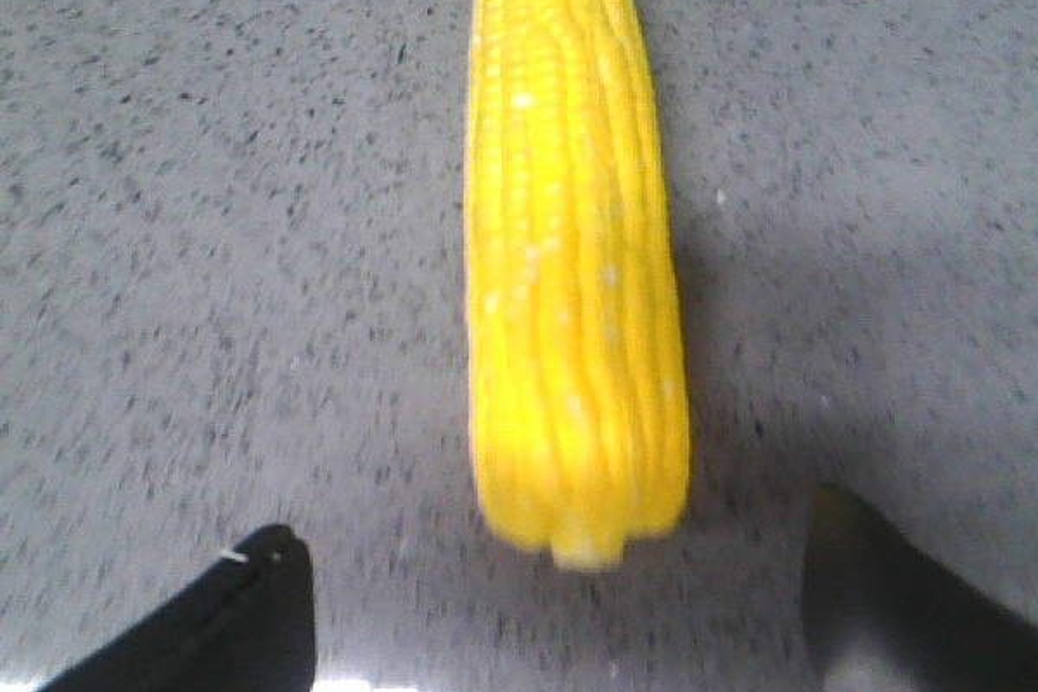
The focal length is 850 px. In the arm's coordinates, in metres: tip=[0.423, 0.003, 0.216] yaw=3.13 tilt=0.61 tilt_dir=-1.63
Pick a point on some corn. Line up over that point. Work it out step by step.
Corn: at (578, 402)
Spot straight below the gripper: (554, 576)
Offset right in the picture ≈ 0.006 m
Offset up in the picture ≈ 0.035 m
Picture right, in the arm's axes = (cos(yaw), sin(yaw)) = (cos(3.13), sin(3.13)) = (-1.000, 0.012)
Picture up, in the arm's axes = (-sin(yaw), cos(yaw)) = (-0.012, -1.000)
Move = offset right * picture right + offset up * picture up = 0.006 * (-1.000, 0.012) + 0.035 * (-0.012, -1.000) = (-0.006, -0.035) m
Goal = tip + move = (0.423, 0.003) + (-0.006, -0.035) = (0.417, -0.032) m
Distance to move = sqrt((-0.006)^2 + (-0.035)^2) = 0.036 m
Already lined up (within 0.02 m)? 0.036 >= 0.02, so no
